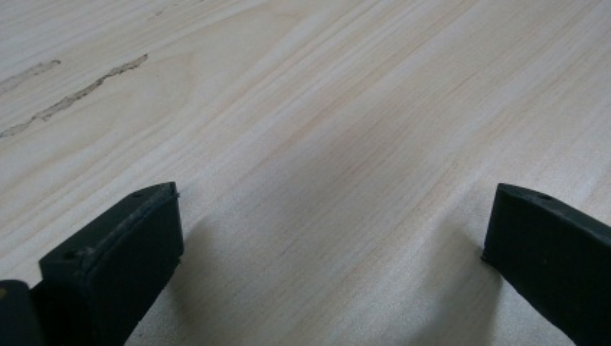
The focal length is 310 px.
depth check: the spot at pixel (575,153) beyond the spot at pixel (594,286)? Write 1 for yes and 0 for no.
1
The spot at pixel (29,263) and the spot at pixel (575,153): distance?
0.198 m.
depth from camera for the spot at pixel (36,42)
0.143 m.
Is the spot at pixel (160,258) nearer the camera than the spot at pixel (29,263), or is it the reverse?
The spot at pixel (160,258).
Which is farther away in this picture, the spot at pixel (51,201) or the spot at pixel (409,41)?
The spot at pixel (409,41).
